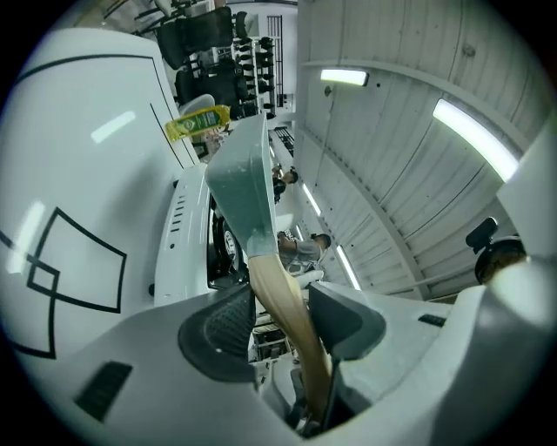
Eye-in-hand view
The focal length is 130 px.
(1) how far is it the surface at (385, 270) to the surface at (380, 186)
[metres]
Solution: 1.51 meters
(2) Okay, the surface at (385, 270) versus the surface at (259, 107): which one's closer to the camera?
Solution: The surface at (385, 270)
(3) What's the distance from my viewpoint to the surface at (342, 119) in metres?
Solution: 2.03 meters
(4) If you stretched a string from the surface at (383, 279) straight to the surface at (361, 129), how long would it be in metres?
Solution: 2.74 meters
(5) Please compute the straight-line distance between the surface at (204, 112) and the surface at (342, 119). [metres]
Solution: 2.85 meters
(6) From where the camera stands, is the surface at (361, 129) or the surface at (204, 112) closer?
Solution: The surface at (204, 112)
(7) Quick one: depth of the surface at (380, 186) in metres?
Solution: 1.76 meters
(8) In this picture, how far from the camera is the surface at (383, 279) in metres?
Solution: 2.03 meters
